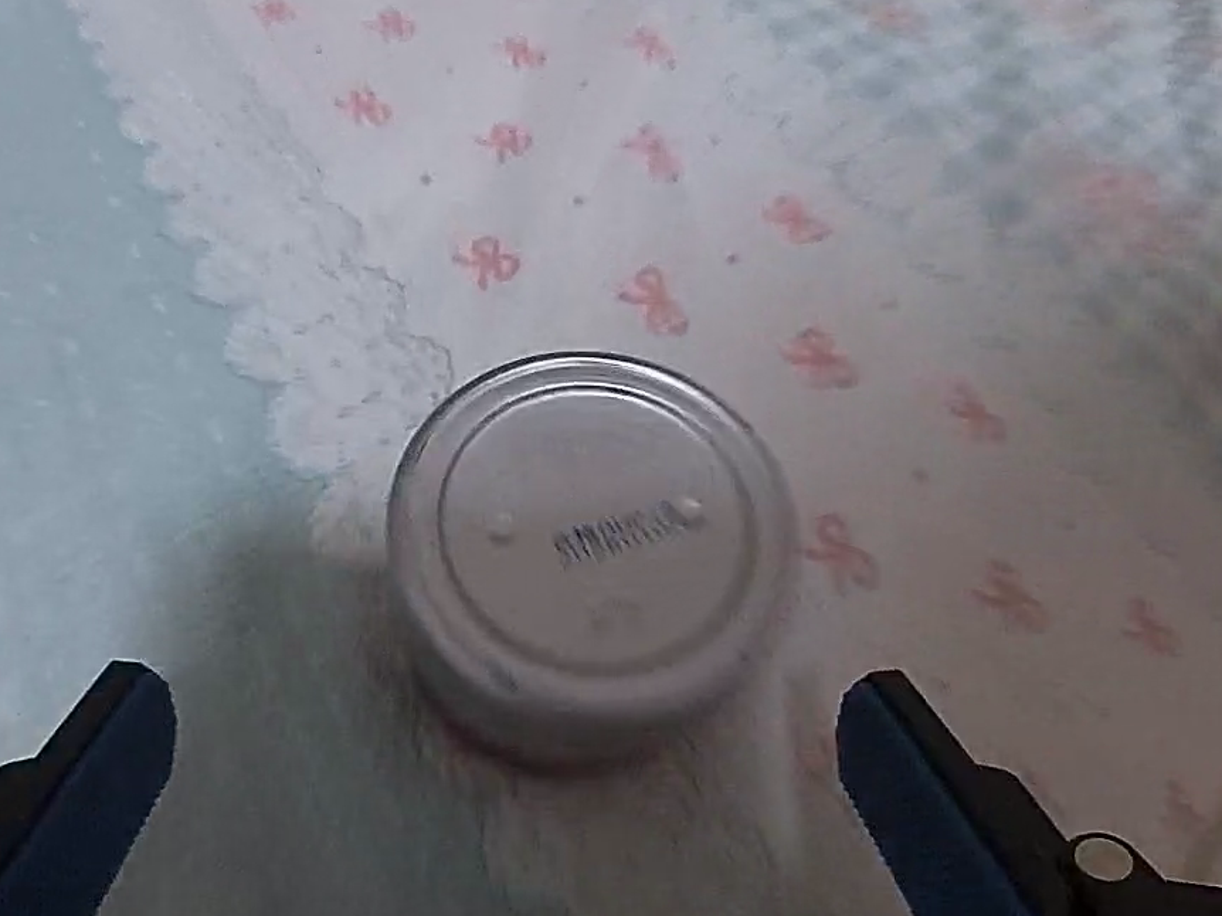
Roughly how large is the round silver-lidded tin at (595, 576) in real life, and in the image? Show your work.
Physical size ≈ 5.2 cm
Edges: (568, 354), (617, 757)
Size in pixels = √((617 − 568)² + (757 − 354)²) = 406 px
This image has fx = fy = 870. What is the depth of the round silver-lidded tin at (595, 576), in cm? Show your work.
Depth = focal length × physical size ÷ size in pixels = 870 × 5.2 ÷ 406 = 11.1 cm
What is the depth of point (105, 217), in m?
0.177
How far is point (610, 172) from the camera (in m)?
0.188
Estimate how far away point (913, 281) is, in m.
0.176
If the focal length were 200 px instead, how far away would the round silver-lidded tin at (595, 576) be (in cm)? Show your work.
Depth = focal length × physical size ÷ size in pixels = 200 × 5.2 ÷ 406 = 2.6 cm
